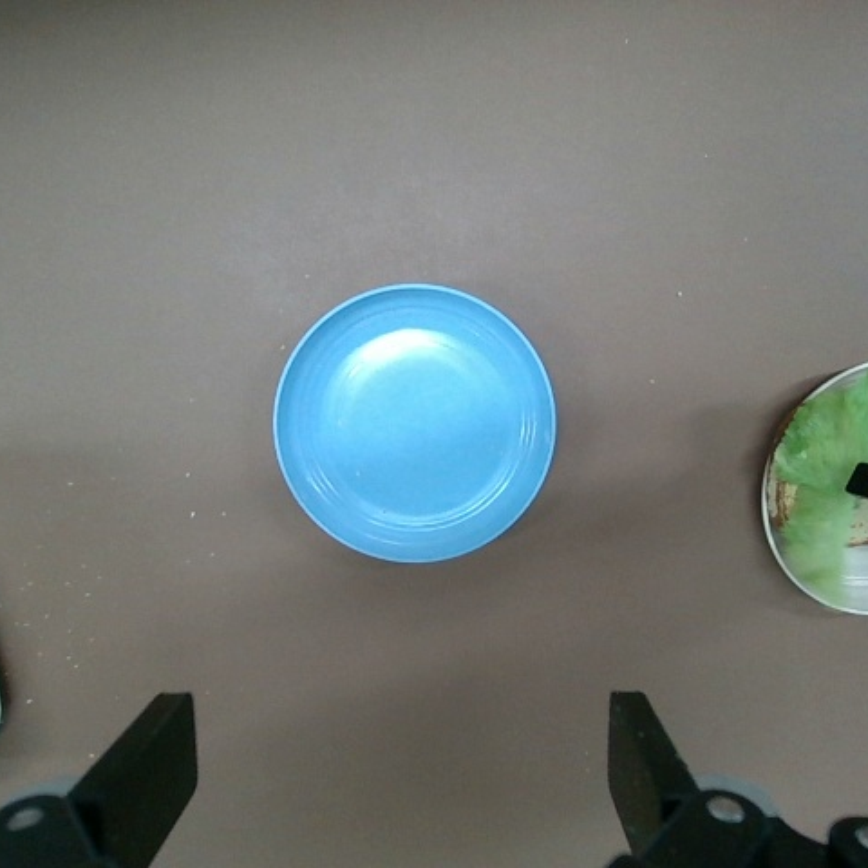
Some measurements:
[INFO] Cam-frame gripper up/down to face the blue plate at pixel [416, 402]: up
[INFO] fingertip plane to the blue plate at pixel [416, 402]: 35 centimetres
